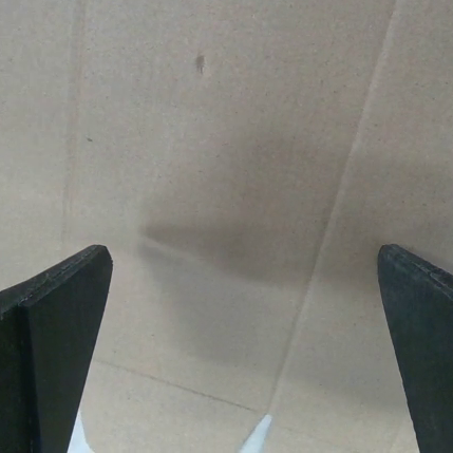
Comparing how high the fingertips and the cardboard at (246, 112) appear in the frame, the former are lower.
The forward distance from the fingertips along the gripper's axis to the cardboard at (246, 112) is 3 centimetres.
